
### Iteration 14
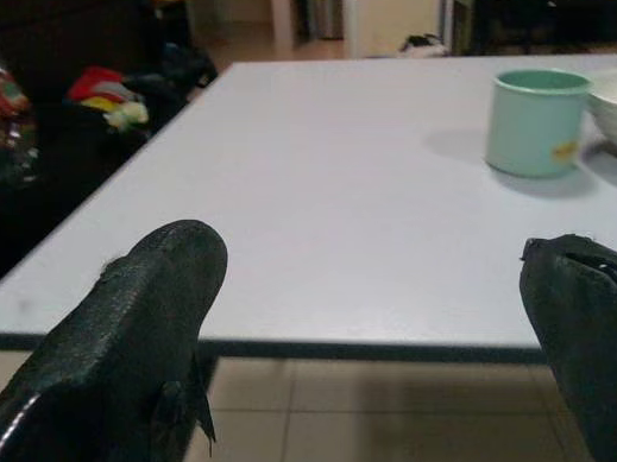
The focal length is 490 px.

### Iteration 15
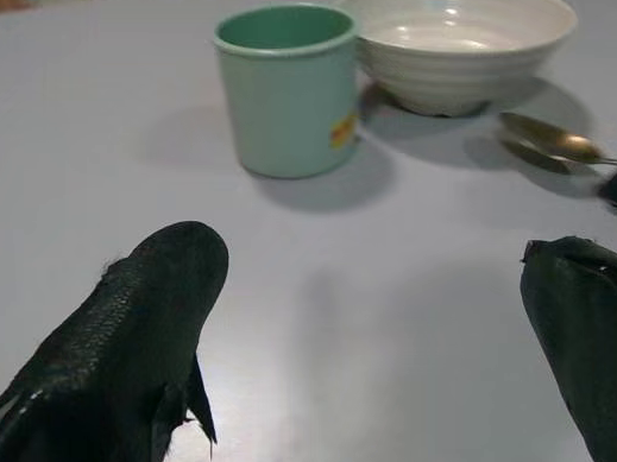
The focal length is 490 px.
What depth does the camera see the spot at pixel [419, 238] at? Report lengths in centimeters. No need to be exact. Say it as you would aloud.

Twenty-six centimetres.

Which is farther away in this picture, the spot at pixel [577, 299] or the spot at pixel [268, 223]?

The spot at pixel [268, 223].

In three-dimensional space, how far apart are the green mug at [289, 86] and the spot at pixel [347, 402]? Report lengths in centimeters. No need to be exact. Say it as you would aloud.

Sixteen centimetres.

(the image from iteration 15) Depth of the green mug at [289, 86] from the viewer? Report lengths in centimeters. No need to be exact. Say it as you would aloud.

Twenty-six centimetres.

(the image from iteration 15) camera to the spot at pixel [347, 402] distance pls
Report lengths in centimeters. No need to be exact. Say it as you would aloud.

Nineteen centimetres.

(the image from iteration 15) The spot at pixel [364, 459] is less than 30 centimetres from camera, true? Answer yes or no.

Yes.

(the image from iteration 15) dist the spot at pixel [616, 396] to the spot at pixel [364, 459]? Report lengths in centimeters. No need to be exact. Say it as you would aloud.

Twelve centimetres.

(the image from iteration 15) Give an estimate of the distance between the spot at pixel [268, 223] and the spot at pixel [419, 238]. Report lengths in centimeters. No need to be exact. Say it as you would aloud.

Eight centimetres.

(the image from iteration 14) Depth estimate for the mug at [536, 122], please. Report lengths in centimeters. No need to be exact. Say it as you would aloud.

Thirty-eight centimetres.

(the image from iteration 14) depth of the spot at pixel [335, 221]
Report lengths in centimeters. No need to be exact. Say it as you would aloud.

Thirty-seven centimetres.

